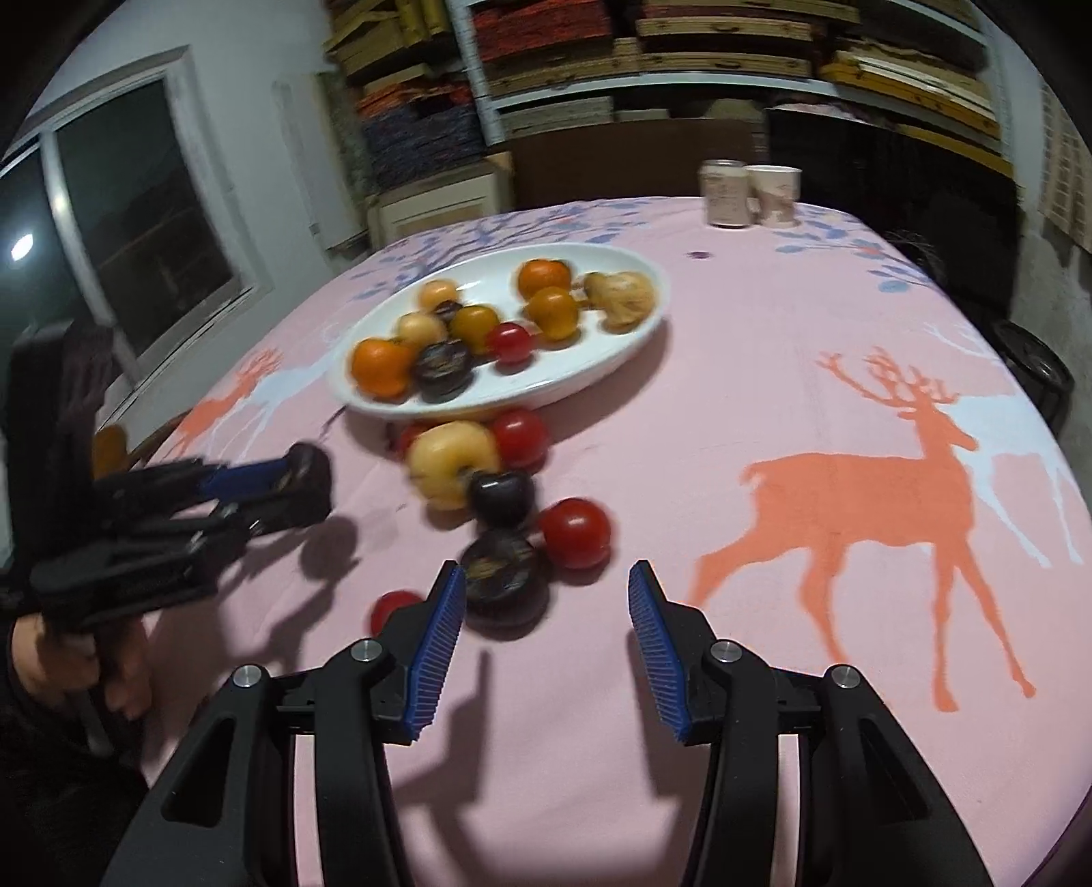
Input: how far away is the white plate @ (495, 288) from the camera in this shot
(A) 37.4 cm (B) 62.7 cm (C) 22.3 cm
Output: (A)
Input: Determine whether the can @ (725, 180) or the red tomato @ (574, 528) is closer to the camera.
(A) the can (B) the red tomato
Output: (B)
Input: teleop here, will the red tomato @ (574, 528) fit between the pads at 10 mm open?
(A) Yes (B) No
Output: (B)
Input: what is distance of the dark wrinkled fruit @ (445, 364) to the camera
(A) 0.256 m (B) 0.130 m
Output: (A)
